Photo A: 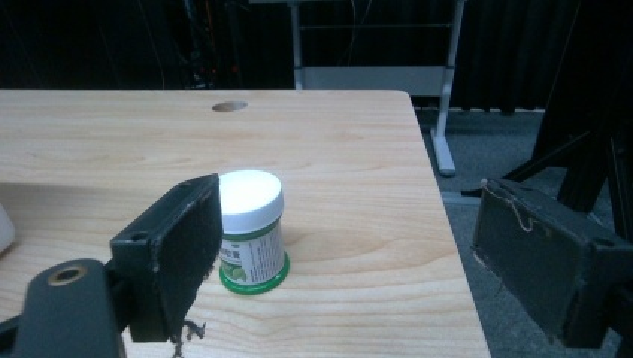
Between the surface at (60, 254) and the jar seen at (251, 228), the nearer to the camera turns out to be the jar seen at (251, 228).
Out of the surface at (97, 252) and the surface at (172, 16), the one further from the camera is the surface at (172, 16).
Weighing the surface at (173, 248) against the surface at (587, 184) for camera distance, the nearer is the surface at (173, 248).
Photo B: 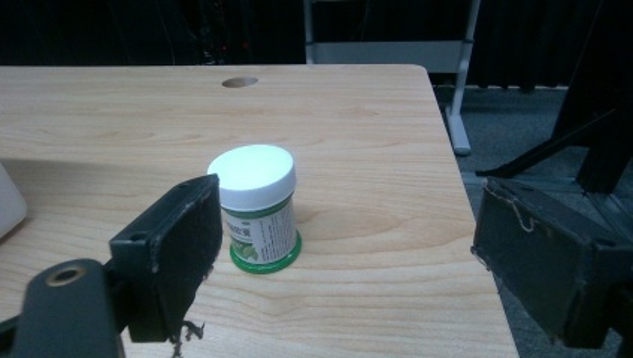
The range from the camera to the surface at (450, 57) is 149.3 cm.
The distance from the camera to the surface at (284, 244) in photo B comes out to 16.6 cm.
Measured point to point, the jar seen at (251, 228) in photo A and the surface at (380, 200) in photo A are 12.1 cm apart.
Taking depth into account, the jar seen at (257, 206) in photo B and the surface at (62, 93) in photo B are 45.9 cm apart.
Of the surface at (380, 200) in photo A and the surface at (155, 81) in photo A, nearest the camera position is the surface at (380, 200) in photo A.
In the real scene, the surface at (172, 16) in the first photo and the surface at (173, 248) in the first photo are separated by 179.5 cm, point to point.
